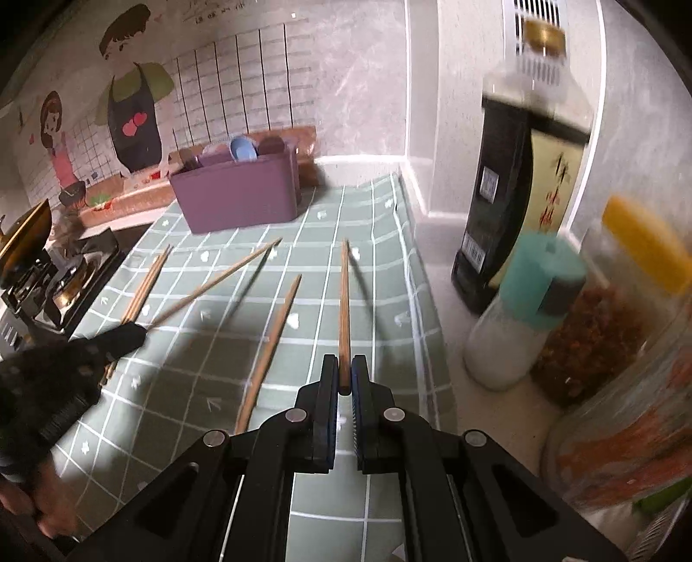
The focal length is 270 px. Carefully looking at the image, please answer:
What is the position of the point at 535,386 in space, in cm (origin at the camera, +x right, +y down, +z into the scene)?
(16.6, 8.0, 17.8)

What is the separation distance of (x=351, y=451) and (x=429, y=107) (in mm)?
317

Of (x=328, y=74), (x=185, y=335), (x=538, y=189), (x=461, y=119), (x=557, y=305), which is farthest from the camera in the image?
(x=328, y=74)

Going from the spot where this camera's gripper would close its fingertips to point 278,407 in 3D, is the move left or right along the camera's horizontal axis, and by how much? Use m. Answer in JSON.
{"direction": "left", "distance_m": 0.051}

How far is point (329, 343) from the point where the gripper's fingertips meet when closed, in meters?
0.098

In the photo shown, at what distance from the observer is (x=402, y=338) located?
0.219m

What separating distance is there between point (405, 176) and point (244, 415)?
1.173ft

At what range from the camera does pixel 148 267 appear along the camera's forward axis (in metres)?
0.320

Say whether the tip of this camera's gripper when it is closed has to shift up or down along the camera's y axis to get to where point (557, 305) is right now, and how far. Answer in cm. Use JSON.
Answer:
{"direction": "up", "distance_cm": 3.0}

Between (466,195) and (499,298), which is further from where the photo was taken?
(466,195)

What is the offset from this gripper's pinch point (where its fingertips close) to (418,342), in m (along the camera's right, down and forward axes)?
(0.060, 0.003, 0.081)

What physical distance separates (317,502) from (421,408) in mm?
98

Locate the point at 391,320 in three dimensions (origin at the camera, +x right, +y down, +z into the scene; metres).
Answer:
(0.041, 0.024, 0.234)

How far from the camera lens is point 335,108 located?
350 millimetres

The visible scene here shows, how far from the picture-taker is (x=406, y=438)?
66 mm

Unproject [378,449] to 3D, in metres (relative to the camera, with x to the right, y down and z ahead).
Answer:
(0.010, 0.044, 0.066)

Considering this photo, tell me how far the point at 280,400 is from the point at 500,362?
16.7 centimetres

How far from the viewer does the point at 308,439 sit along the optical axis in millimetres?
70

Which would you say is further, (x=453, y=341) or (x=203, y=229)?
(x=203, y=229)

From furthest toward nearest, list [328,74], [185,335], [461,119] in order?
[328,74] > [185,335] > [461,119]

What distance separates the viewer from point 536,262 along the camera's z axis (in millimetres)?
114

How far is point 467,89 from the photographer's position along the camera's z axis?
0.540ft

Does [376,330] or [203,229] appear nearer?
[376,330]

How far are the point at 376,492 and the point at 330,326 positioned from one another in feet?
0.481

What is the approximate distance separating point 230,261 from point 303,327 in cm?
14.9

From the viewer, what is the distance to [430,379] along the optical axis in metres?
0.186

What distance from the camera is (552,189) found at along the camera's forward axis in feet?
0.446
